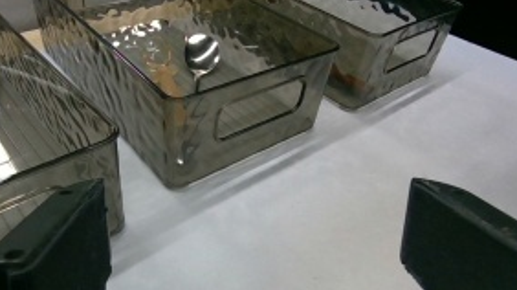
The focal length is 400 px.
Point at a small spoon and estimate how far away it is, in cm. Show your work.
Location: (202, 48)
Edges: (186, 62), (217, 62)
Size in pixels = 217 - 186 = 31 px
True size ~ 3.1 cm
Depth = focal length * true size / size in pixels = 400 * 3.1 / 31 = 40.0 cm
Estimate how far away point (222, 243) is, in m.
0.252
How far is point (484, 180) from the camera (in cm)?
31.9
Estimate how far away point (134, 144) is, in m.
0.300
